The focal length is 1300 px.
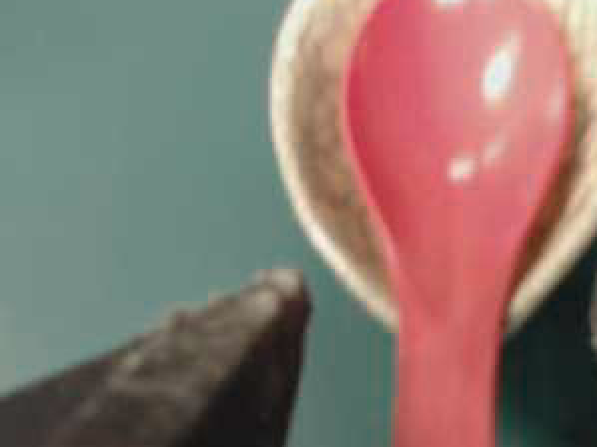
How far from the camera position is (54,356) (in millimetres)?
228

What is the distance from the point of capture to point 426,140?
214mm

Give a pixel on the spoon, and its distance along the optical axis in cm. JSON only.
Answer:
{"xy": [444, 260], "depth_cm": 19.6}

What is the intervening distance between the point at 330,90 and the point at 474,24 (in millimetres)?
27

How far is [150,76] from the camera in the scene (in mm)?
261

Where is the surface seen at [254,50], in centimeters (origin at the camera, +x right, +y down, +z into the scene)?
(-0.9, -3.4, 26.1)

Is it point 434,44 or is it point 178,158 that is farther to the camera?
point 178,158

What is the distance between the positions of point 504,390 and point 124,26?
11.5 cm

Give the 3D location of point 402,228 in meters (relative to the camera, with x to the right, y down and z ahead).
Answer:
(0.016, 0.001, 0.203)

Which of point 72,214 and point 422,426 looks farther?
point 72,214

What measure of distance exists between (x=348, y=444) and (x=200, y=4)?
0.348 feet

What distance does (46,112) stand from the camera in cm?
26.1

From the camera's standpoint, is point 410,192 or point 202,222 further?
point 202,222

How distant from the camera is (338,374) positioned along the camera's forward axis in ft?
0.704

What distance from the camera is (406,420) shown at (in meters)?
0.169

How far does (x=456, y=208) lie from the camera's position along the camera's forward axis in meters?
0.204

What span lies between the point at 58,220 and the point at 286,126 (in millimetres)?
54

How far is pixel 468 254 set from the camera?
19.6cm
